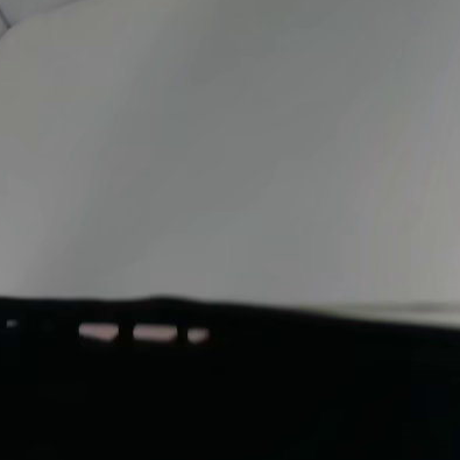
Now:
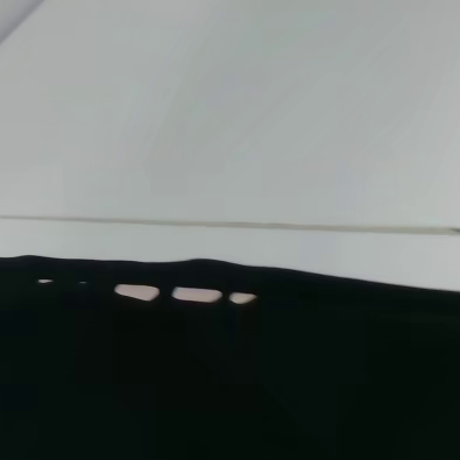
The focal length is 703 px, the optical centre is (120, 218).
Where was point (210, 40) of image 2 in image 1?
[148, 105]
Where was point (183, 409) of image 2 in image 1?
out of view
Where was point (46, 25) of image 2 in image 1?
out of view
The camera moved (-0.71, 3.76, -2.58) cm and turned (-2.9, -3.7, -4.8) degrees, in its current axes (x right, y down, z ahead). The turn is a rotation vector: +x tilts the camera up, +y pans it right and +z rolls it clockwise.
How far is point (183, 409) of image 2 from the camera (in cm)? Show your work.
In image 1: out of view, so can't triangulate
Estimated depth ≈ 37.5 cm
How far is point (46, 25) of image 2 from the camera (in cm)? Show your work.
In image 1: out of view, so can't triangulate
Estimated depth ≈ 102.1 cm
